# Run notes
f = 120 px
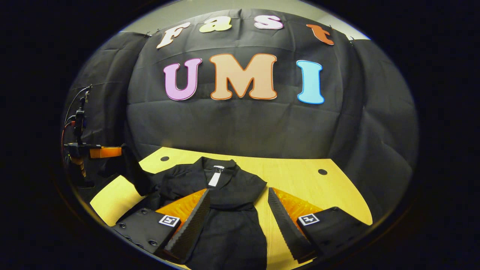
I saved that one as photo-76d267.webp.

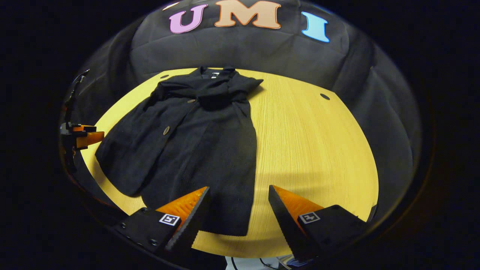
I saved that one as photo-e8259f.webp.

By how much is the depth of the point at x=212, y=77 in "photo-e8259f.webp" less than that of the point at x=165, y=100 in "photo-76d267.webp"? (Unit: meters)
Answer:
0.206 meters.
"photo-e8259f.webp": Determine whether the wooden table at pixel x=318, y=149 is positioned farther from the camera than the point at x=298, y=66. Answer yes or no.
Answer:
No.
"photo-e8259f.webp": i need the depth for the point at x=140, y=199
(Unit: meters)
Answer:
Approx. 0.148 meters.
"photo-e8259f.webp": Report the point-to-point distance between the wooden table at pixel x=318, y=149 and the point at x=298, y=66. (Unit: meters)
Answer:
Approx. 0.619 meters.
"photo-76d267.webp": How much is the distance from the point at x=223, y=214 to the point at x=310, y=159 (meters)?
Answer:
Approx. 0.610 meters.
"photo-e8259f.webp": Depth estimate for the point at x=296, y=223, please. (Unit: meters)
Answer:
Approx. 0.066 meters.
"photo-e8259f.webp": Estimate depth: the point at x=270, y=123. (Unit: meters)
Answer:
Approx. 0.287 meters.
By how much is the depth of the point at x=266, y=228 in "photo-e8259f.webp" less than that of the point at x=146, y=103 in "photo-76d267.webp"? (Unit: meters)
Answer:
0.527 meters.
